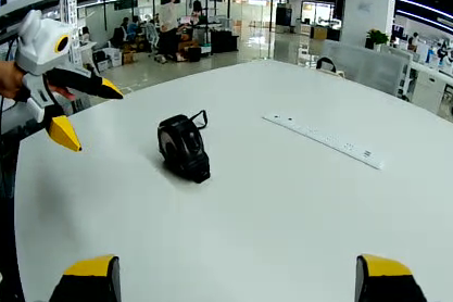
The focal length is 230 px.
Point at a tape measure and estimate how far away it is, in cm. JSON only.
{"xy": [184, 145], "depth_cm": 32.6}
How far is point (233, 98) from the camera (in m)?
0.644
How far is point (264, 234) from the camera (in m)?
0.271
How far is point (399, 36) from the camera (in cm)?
443.5
